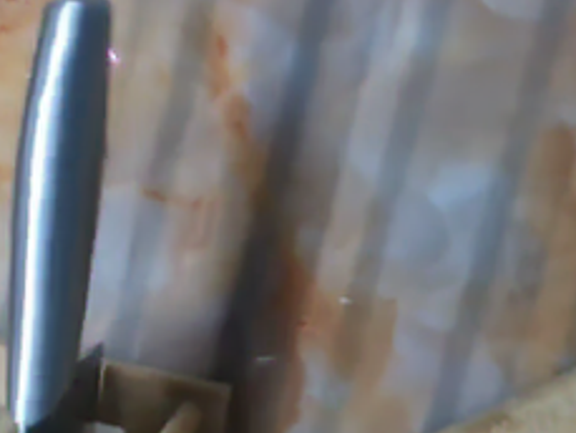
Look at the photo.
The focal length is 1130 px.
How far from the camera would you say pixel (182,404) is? about 39.5 centimetres
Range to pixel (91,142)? about 31.2 centimetres
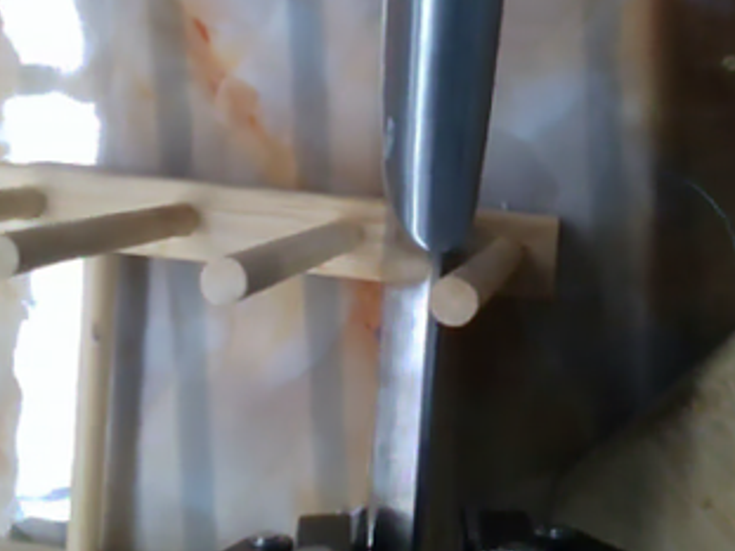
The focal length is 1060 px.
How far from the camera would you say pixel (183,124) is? about 30.1 centimetres
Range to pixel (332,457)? about 30.3 centimetres
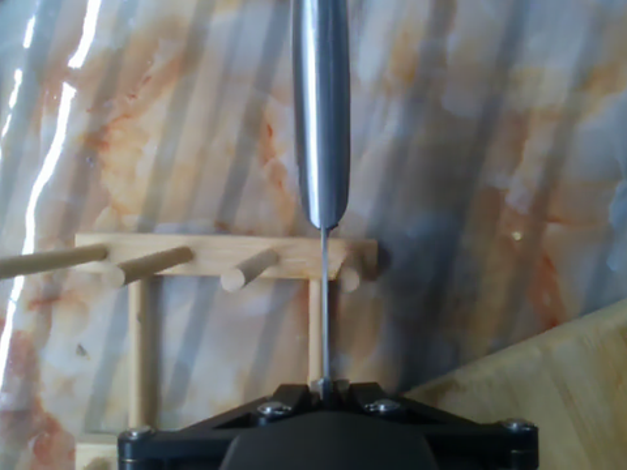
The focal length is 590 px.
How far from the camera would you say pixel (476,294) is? about 31.2 centimetres
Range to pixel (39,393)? about 33.2 centimetres
